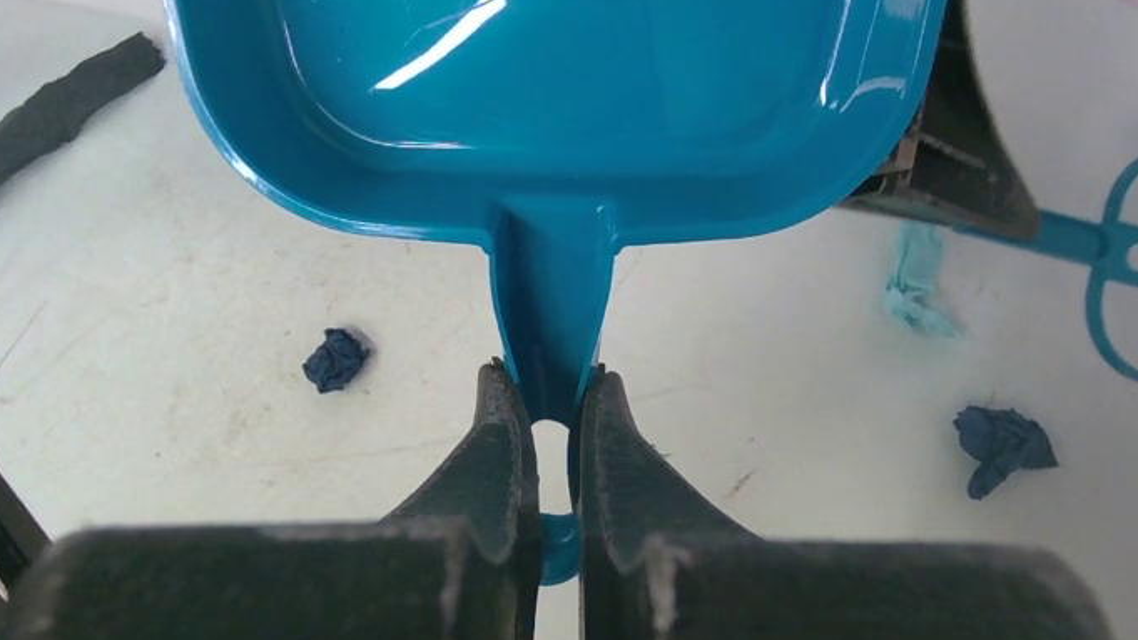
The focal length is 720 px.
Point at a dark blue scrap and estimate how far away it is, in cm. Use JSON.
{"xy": [1005, 441], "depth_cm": 37.1}
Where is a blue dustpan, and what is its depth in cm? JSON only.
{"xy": [552, 82], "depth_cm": 12.8}
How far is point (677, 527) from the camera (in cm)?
7.6
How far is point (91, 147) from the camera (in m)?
0.467
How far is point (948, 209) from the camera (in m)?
0.275
